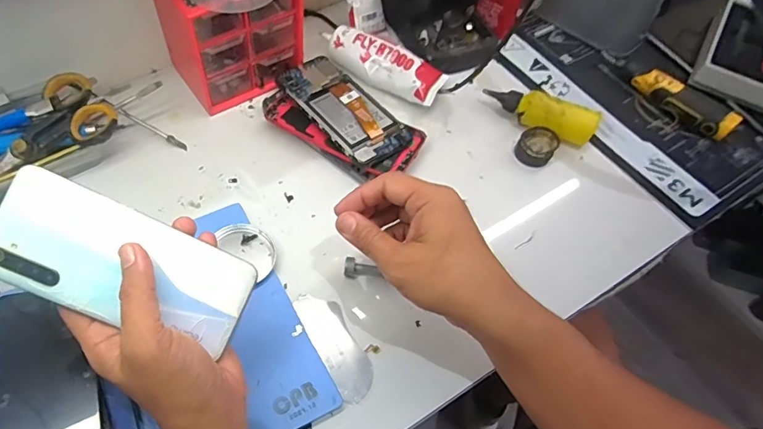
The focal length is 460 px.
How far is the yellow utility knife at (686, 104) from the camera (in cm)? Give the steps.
Edge pixels: (636, 75), (733, 132)
True size parallel to the image plane ~ 12.8 cm
Size in the image = sqrt((733 - 636)**2 + (132 - 75)**2) = 113 px
Distance = focal length * true size / size in the image = 460 * 12.8 / 113 = 52.1 cm
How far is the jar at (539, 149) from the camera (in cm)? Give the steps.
Edge pixels: (547, 128), (524, 165)
True size parallel to the image plane ~ 4.7 cm
Size in the image = sqrt((547 - 524)**2 + (165 - 128)**2) = 44 px
Distance = focal length * true size / size in the image = 460 * 4.7 / 44 = 49.1 cm
